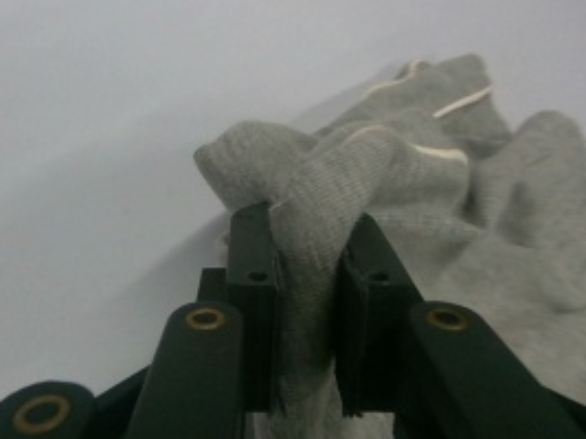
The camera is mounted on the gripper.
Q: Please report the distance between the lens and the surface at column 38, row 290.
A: 13.7 cm
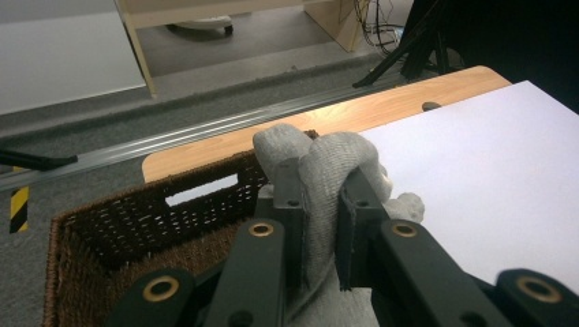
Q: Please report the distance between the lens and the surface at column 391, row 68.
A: 176.7 cm
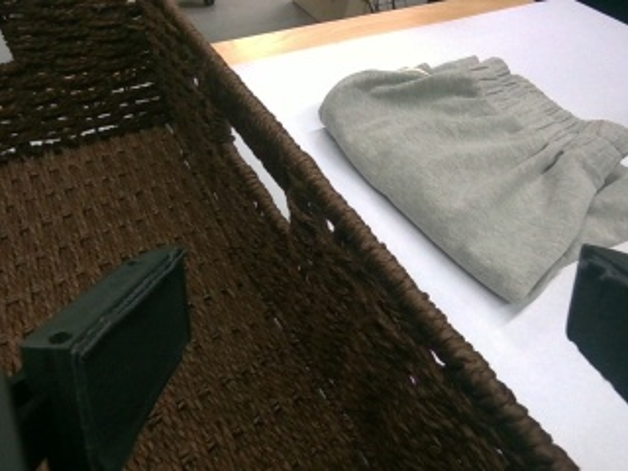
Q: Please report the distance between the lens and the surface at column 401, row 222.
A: 30.2 cm
